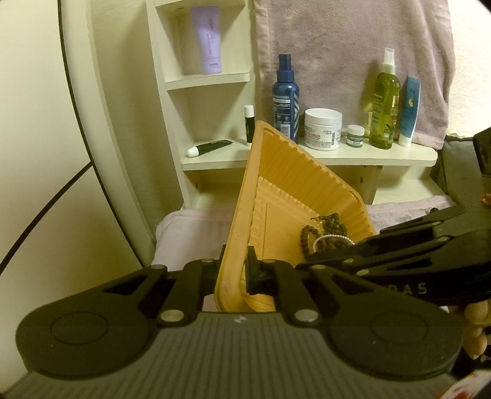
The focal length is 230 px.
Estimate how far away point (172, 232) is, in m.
0.357
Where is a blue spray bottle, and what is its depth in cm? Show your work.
Position in the image: (285, 89)
Endpoints: (272, 98), (299, 98)
Apparent size = 299 − 272 = 27 px
True size ≈ 3.9 cm
Distance from the camera = focal length × true size / apparent size = 230 × 3.9 / 27 = 33.2 cm
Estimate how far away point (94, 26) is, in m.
0.275
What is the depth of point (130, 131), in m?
0.413
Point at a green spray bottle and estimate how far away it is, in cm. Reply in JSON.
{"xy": [387, 86], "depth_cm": 28.7}
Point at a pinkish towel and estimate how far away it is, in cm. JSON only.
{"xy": [334, 40], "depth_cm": 28.5}
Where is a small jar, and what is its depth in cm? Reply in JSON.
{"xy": [355, 132], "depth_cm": 33.8}
